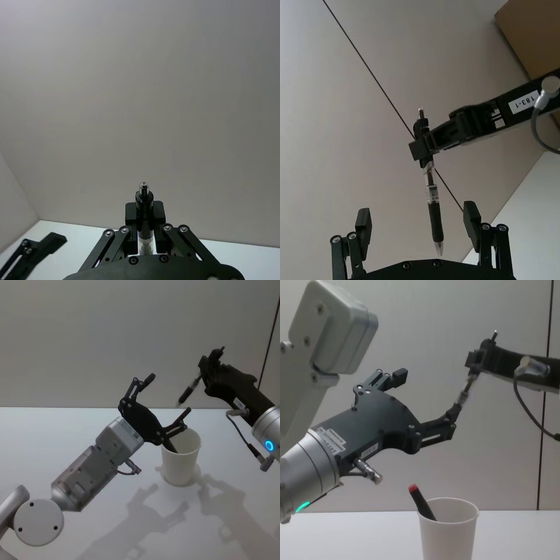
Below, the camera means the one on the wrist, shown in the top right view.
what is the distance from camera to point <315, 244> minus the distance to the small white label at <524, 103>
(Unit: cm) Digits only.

24.2

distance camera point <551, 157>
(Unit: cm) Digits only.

76.0

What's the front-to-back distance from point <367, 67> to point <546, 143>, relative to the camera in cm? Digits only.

27.6

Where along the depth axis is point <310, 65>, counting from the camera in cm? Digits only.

48.6

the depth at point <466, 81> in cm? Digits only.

70.9

